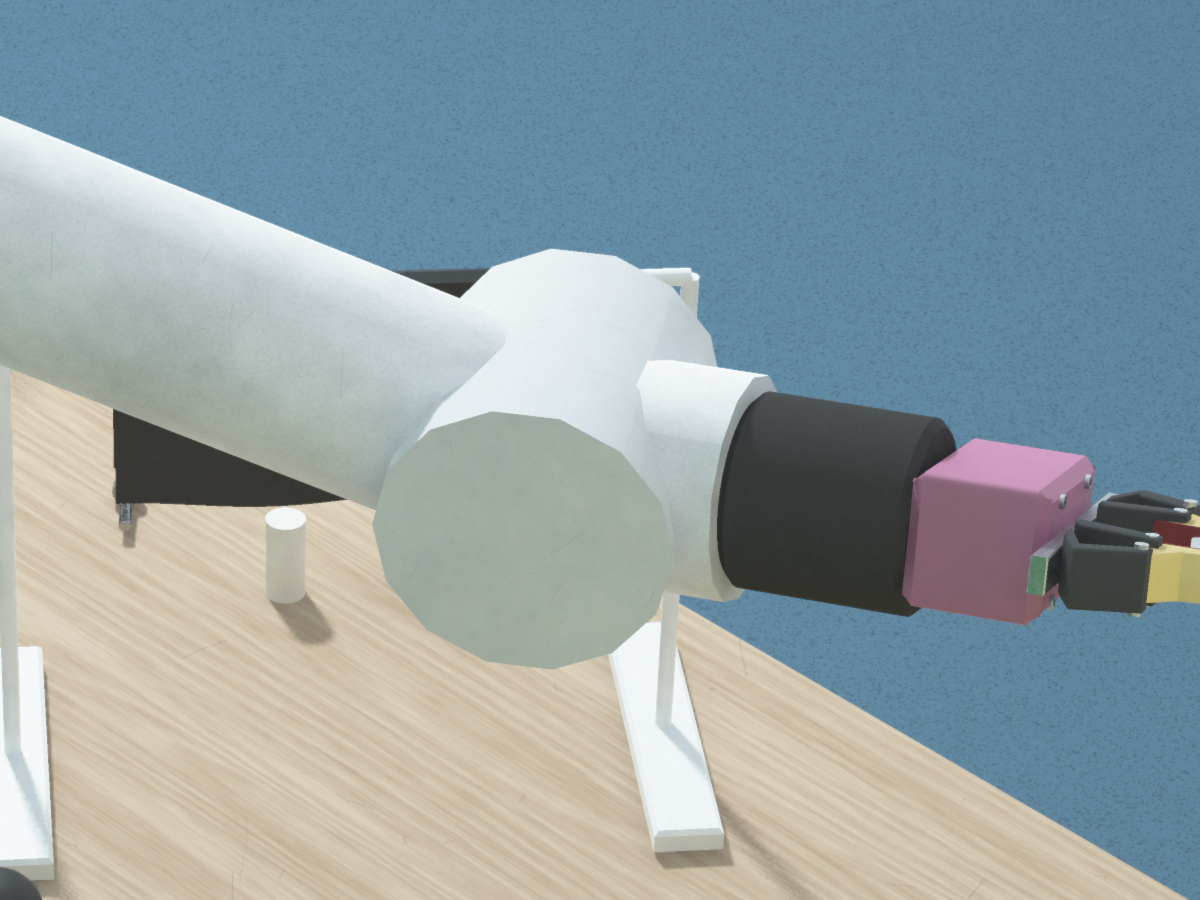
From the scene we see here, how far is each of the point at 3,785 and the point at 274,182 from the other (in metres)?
1.794

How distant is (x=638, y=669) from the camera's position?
210.6cm

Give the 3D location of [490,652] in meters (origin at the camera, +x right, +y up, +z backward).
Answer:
(-0.037, -0.068, -1.578)

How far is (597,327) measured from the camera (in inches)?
62.10

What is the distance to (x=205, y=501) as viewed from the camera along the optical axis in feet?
6.455

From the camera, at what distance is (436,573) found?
156.5cm

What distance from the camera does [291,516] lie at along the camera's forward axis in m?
2.147

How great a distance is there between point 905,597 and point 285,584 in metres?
0.667

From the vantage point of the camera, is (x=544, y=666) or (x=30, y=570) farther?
(x=30, y=570)

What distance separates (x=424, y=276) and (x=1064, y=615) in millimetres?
1429

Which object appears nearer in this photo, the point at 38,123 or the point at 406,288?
the point at 406,288

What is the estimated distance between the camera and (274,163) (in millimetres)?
3796

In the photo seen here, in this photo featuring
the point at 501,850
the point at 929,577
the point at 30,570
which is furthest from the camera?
the point at 30,570

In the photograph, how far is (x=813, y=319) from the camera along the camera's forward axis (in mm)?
3622

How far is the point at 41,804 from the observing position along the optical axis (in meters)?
2.002

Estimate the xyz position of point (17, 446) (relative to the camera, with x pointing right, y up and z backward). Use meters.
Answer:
(-0.280, 0.002, -2.264)

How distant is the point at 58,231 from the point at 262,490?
0.444 metres

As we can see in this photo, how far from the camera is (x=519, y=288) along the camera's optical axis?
160.2 centimetres

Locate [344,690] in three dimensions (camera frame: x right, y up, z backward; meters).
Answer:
(-0.114, -0.108, -2.103)

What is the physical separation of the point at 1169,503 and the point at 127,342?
0.349 metres

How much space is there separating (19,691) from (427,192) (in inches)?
70.06

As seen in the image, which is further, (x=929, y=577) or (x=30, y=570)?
(x=30, y=570)

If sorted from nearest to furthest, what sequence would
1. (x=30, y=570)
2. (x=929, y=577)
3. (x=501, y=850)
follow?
(x=929, y=577)
(x=501, y=850)
(x=30, y=570)
